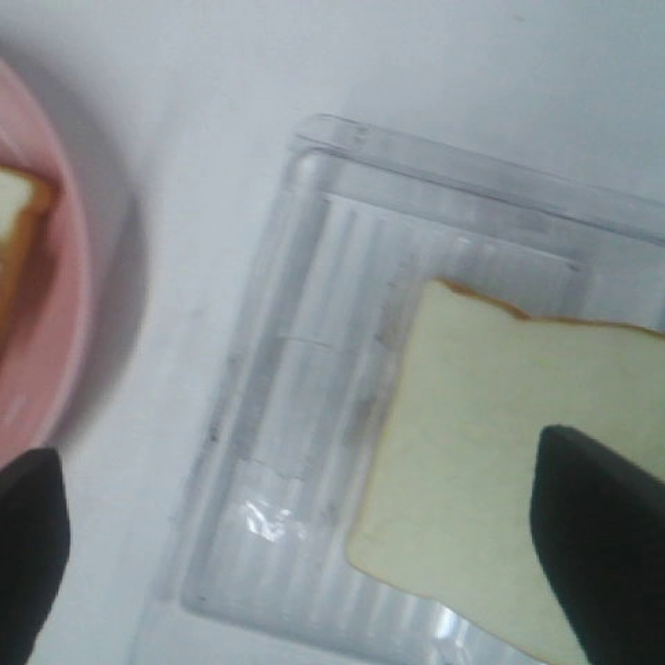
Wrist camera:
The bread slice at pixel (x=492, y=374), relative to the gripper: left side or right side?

right

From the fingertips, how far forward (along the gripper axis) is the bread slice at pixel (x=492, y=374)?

10.0 cm

